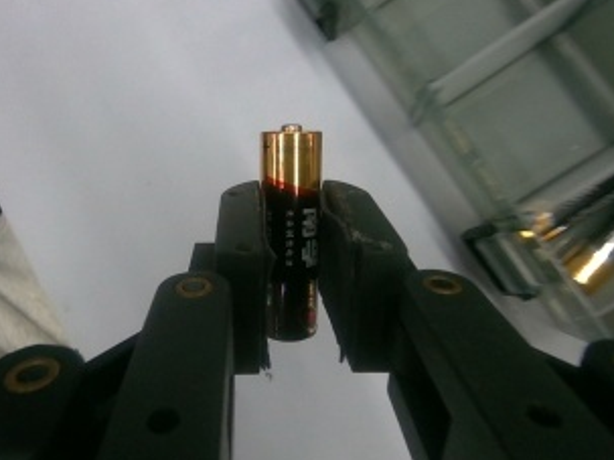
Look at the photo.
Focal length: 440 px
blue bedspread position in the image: No blue bedspread visible
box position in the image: [542, 98]
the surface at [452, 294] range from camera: 7.3 cm
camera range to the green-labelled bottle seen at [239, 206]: Not in frame
